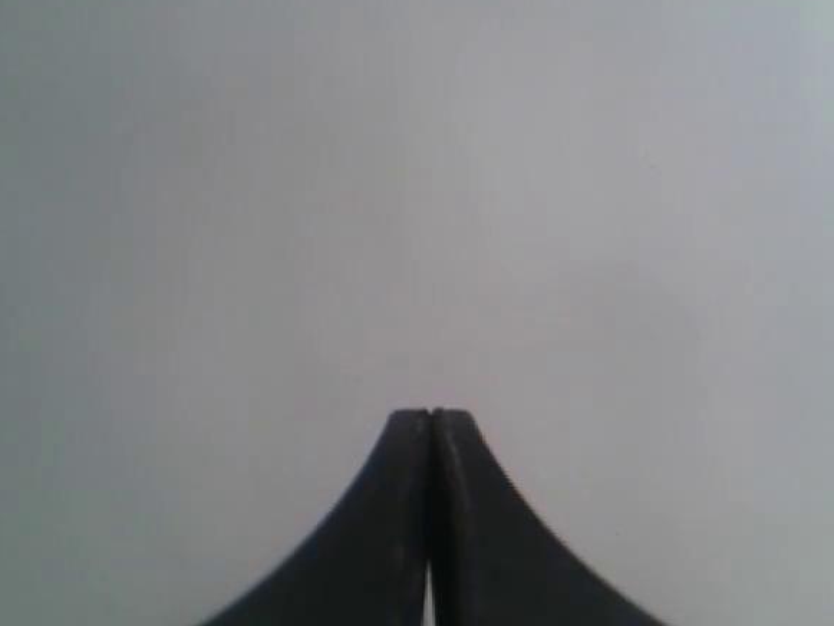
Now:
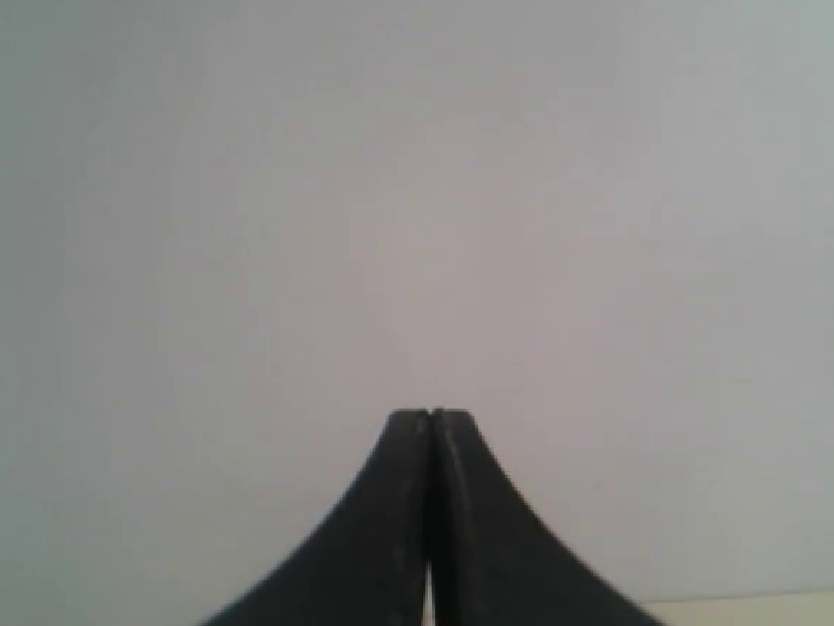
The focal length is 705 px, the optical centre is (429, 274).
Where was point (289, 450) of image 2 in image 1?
[30, 622]
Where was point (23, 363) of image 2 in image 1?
out of view
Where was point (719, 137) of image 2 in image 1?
[492, 260]
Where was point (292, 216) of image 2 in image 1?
[30, 352]
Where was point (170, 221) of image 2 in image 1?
out of view
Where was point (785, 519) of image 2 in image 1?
hidden
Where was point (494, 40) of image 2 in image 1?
[268, 163]
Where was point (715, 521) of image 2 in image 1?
out of view
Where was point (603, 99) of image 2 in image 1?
[382, 224]
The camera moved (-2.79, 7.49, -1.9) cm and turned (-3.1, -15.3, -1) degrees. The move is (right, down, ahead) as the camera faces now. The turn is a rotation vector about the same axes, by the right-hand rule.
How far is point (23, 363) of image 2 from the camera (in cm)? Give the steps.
Match in image 1: out of view, so can't triangulate
Depth ≈ 64.5 cm
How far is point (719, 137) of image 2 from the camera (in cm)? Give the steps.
Match in image 1: (492, 260)
Lens distortion: small
Corrected for the turn = (492, 260) rotated by (3.1, 15.3, 1) degrees = (692, 222)
Parallax in y = 222 - 137 = 85 px
Pixels from centre = 222 - 274 = -52 px
Depth = (focal length * move down - pixels from centre * move ahead) / parallax = (705 * 7.49 - (-52) * (-1.9)) / 85 = (5280.45 - 98.8) / 85 = 5181.65 / 85 = 61.0 cm
